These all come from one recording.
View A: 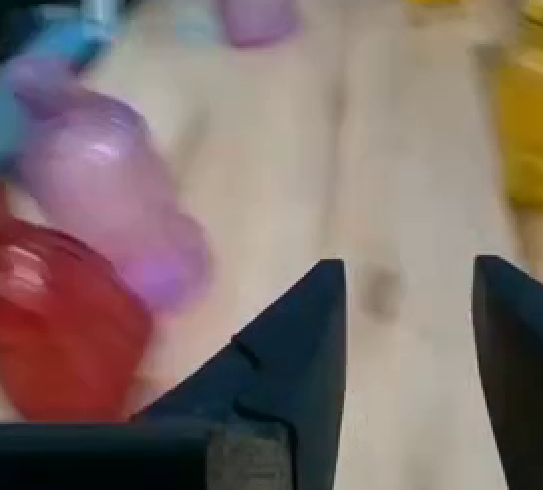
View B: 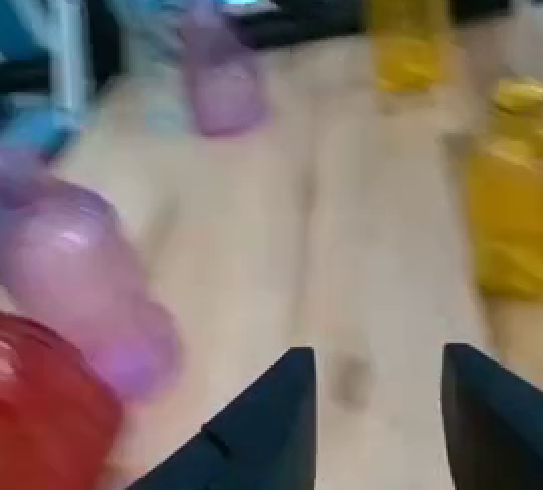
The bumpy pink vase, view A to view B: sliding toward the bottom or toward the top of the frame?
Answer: toward the bottom
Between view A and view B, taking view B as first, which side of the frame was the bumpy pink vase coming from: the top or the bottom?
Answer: the bottom
